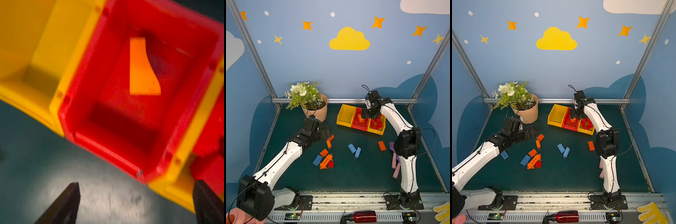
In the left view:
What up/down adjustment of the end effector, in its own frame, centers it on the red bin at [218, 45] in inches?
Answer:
Up 2.6 in
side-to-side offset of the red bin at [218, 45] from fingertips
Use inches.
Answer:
Right 3.2 in
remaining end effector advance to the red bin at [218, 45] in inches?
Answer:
3.3 in
